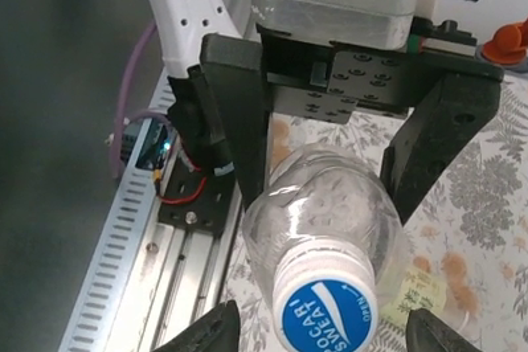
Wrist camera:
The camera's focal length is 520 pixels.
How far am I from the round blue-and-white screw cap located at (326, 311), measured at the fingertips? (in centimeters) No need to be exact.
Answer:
1
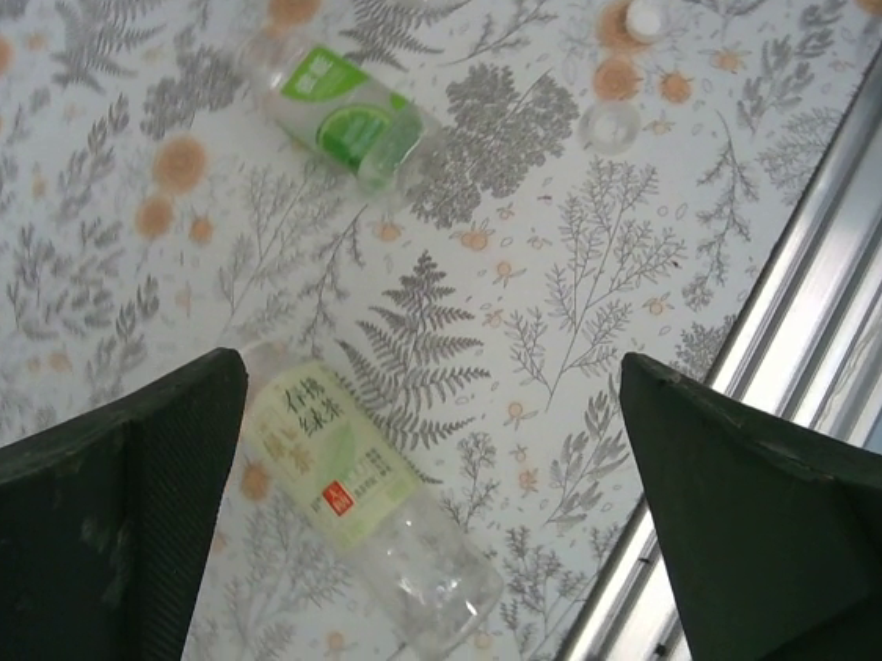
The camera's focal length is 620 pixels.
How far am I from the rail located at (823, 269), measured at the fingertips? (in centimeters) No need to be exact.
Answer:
33
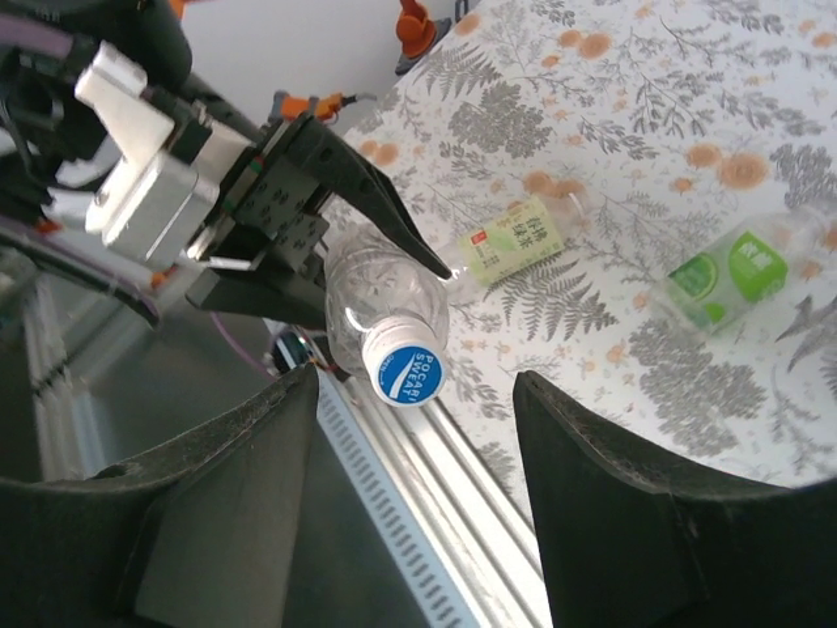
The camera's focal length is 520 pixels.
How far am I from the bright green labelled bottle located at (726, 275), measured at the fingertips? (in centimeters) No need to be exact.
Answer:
37
